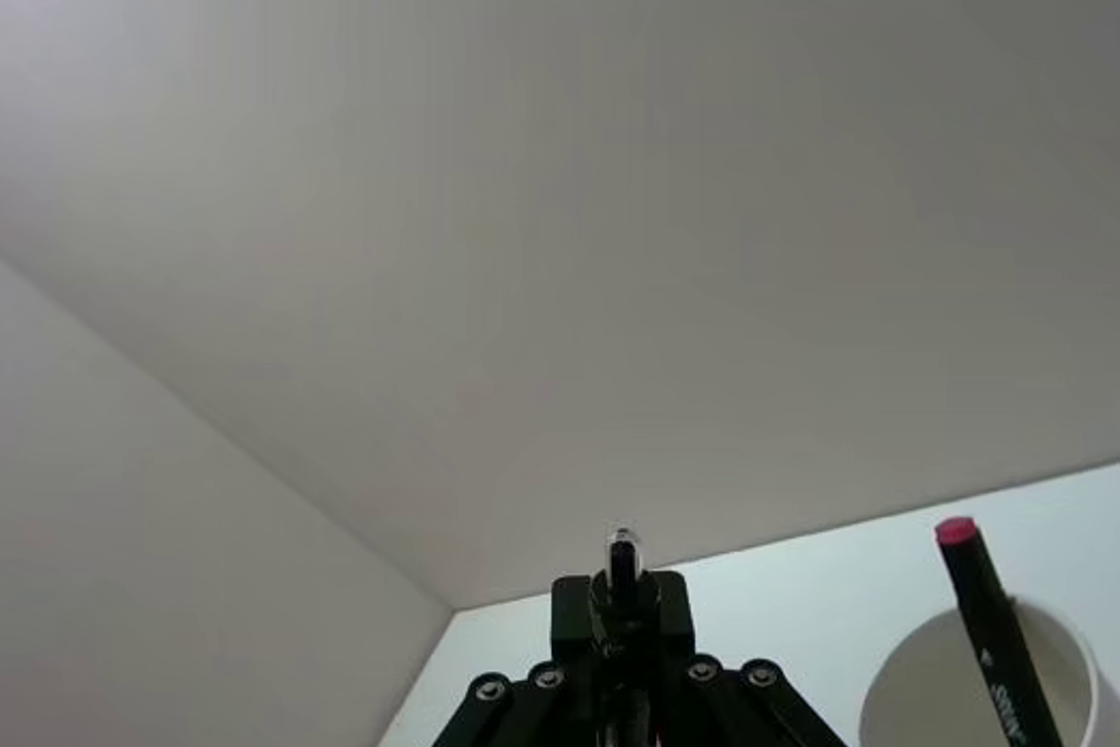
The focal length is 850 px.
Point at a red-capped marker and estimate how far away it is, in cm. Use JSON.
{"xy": [994, 655], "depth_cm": 27.7}
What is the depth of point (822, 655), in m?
0.512
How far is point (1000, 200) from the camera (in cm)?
38.8
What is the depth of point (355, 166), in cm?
53.0
